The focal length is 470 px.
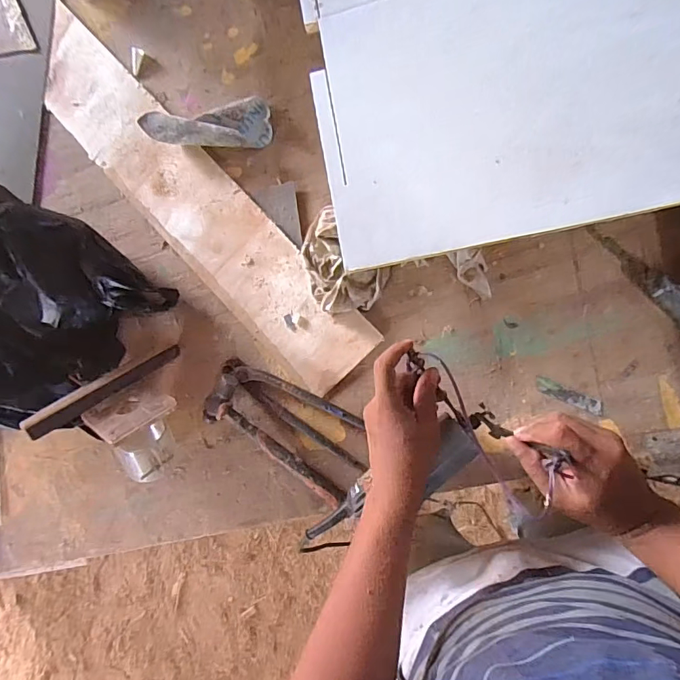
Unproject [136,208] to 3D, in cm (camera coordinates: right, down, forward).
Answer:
(-28.4, -18.1, 66.1)

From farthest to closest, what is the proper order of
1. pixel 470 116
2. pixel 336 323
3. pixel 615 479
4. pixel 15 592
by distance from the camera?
pixel 15 592 → pixel 336 323 → pixel 470 116 → pixel 615 479

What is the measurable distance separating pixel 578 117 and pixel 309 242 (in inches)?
12.65

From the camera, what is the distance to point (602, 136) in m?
0.49

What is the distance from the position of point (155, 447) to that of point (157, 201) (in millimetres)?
334

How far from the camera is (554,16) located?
0.49m

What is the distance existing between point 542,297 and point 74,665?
6.077ft

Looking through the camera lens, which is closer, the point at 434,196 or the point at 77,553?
the point at 434,196

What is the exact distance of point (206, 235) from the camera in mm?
638

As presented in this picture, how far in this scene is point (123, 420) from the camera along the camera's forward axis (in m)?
0.56

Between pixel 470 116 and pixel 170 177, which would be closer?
pixel 470 116

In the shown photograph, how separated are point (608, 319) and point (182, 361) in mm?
546

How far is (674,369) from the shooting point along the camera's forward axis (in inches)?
21.14

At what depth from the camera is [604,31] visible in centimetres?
48.8

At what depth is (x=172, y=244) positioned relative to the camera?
0.65 meters

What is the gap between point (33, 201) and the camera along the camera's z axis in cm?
67.5

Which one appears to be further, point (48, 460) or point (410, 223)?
point (48, 460)

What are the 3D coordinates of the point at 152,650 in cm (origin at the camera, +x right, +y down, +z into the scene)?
(-61.4, 101.9, 146.1)

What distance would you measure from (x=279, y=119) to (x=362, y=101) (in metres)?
0.14

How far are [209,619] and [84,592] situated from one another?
0.44 meters

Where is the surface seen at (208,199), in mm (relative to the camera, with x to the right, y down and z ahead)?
(-176, -187, 637)

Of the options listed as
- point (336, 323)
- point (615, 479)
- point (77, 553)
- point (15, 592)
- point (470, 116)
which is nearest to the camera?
point (615, 479)

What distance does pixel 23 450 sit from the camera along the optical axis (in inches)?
27.14
